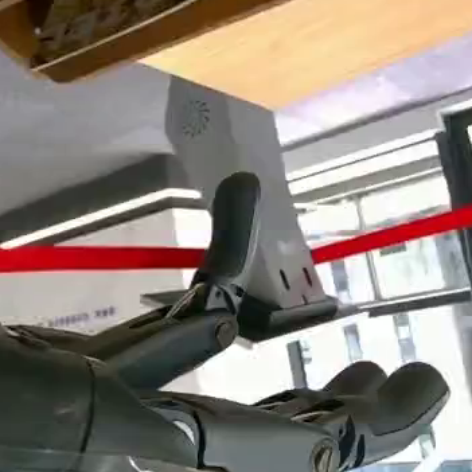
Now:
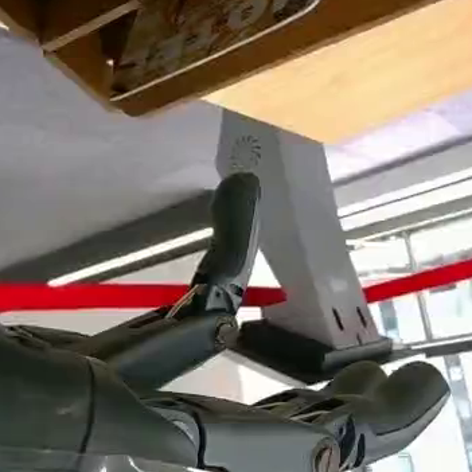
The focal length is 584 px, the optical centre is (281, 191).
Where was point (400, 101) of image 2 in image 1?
[339, 68]
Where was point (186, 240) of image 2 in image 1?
[138, 202]
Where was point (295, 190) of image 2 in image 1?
[243, 154]
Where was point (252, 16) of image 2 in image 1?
out of view
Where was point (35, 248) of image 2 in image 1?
out of view
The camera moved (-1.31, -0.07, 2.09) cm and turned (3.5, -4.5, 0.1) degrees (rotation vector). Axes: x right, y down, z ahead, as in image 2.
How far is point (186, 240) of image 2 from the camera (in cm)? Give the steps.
Same point in image 1: (138, 202)
Lens distortion: small
Corrected for the turn = (138, 202) rotated by (-3.5, 4.5, -0.1) degrees = (186, 238)
Parallax in y = 238 - 240 = -2 px, too small to triangulate
Depth ≈ 335.5 cm
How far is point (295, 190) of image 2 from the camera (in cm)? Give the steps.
Same point in image 1: (243, 154)
Lens distortion: small
Corrected for the turn = (243, 154) rotated by (-3.5, 4.5, -0.1) degrees = (289, 190)
Parallax in x = 289 - 295 = -6 px, too small to triangulate
Depth ≈ 144.3 cm
